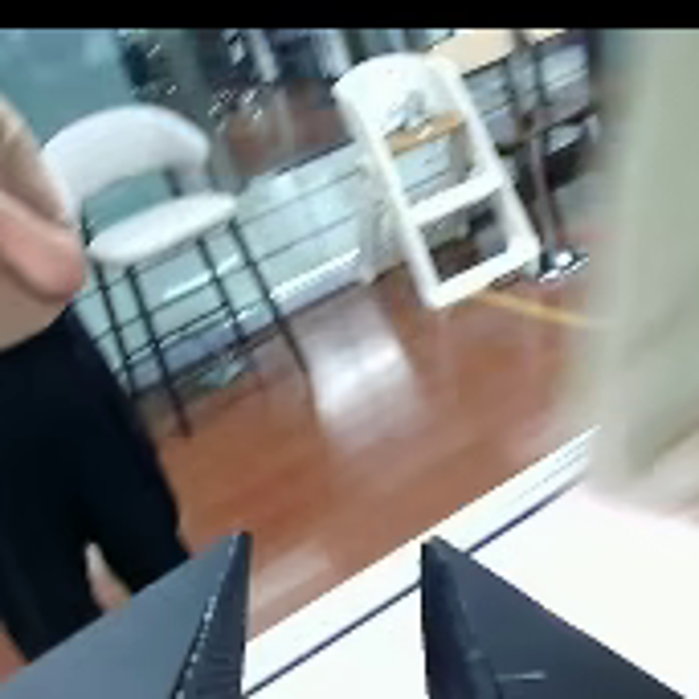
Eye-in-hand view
Q1. camera to the point at (181,275) distance pls
Give it in m. Use a full sentence.
A1. The point at (181,275) lies at roughly 4.02 m from the camera.

Q2. How much distance separates the camera from the point at (206,537) in m? Tell me briefly.
A2. The depth at the point at (206,537) is 2.77 m.

Q3. Determine the distance from the point at (206,537) to the point at (71,566). Give it in m. Use a full sentence.
A3. The point at (206,537) and the point at (71,566) sit about 1.28 m from each other.

Q4. Assess if the point at (177,267) is at a larger distance from the camera than the point at (349,504). True or false?
A4. True

Q5. Estimate depth: the point at (271,586). Give it in m. Use a full sentence.
A5. From where the picture was taken, the point at (271,586) is about 2.46 m away.

Q6. is the point at (71,566) behind the point at (427,312) depth-wise
True or false?
A6. False

Q7. Could you tell me how far apart the point at (427,312) and the point at (271,586) really are in m? Use a full sentence.
A7. Measured point to point, the point at (427,312) and the point at (271,586) are 1.63 m apart.

Q8. Between the point at (349,504) and the point at (177,267), what's the distance in m? Use a full sentence.
A8. The point at (177,267) lies at a distance from the point at (349,504) of about 1.66 m.

